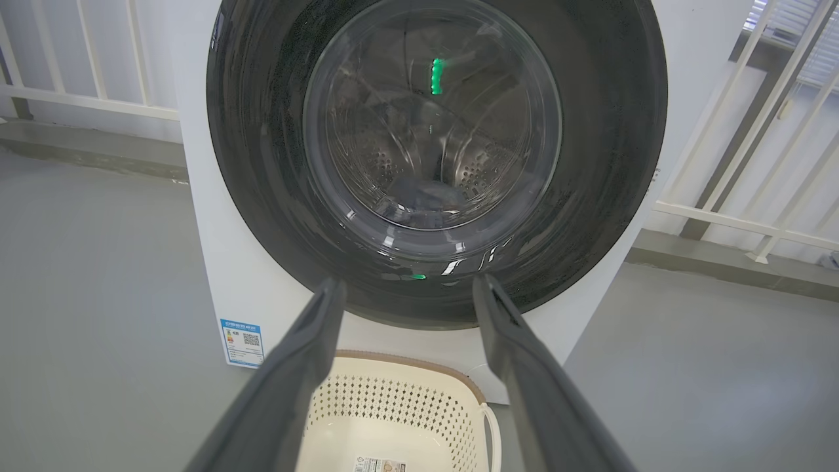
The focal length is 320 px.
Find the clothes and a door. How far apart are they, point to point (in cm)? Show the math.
Clothes: pixel (427, 196), depth ≈ 41.3 cm
Door: pixel (263, 164), depth ≈ 34.7 cm
Difference in the image plane ≈ 18.2 cm
Depth difference = 41.3 - 34.7 = 6.6 cm
Distance = √(difference in the image plane² + depth difference²) = √(18.2² + 6.6²) = 19.4 cm
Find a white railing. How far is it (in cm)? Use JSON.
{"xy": [734, 162], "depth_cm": 110.7}
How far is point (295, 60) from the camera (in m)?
0.311
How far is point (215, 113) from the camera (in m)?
0.312
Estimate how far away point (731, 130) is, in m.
1.097
